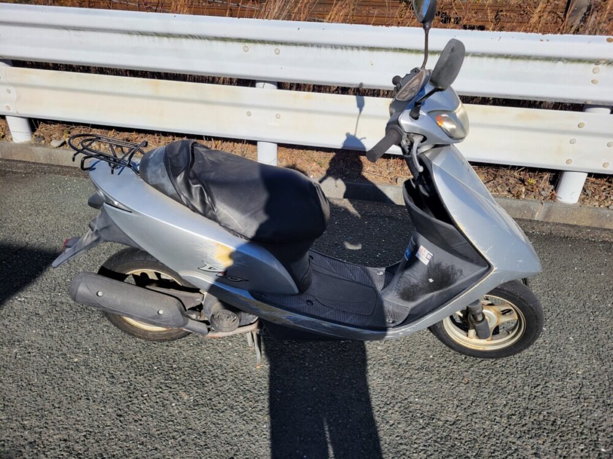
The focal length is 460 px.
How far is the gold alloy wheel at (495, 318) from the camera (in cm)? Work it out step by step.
Edge pixels: (431, 327), (525, 327)
True size ≈ 34.3 cm
Apparent size = 525 - 431 = 94 px
Distance from the camera = focal length · true size / apparent size = 460 · 34.3 / 94 = 167.9 cm
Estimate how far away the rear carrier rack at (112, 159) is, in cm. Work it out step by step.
Edge pixels: (67, 139), (147, 146)
True size ≈ 24.0 cm
Apparent size = √((147 - 67)² + (146 - 139)²) = 80 px
Distance from the camera = focal length · true size / apparent size = 460 · 24.0 / 80 = 138.0 cm
